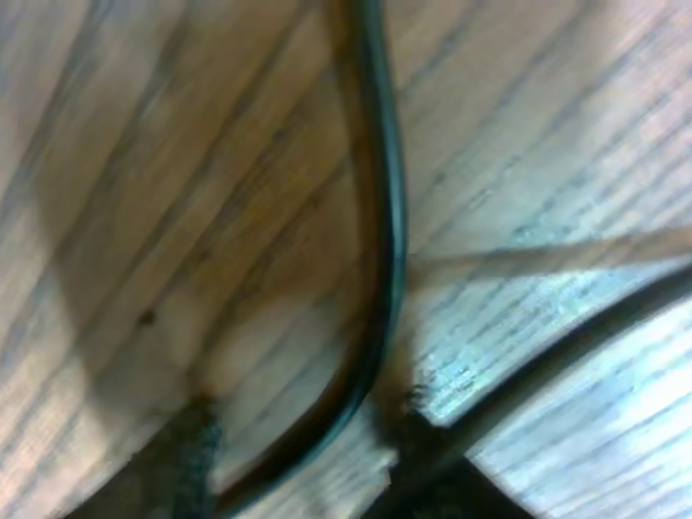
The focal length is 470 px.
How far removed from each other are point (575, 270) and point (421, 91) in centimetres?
4.2

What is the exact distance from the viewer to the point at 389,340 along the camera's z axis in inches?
3.48

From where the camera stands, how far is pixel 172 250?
78 mm

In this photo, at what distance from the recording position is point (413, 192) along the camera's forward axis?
0.077 m

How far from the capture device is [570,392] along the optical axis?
0.318 feet

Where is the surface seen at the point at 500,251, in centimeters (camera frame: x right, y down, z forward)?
(2.6, -0.1, 8.2)

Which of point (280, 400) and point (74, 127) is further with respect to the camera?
point (280, 400)

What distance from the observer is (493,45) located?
6.8 centimetres

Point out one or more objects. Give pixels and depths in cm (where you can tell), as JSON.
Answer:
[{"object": "table", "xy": [28, 173], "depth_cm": 7.1}, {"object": "cord", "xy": [385, 216]}]

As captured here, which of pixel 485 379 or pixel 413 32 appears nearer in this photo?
pixel 413 32

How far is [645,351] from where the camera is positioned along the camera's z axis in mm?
93

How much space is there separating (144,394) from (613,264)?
0.091m

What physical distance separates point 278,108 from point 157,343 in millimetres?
49

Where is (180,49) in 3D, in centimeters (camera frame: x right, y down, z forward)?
(-2.4, -3.0, 6.5)

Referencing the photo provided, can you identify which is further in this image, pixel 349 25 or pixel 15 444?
pixel 15 444

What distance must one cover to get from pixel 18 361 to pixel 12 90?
0.169 feet

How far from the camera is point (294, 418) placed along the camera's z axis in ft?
0.315

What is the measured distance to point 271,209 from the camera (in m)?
0.076
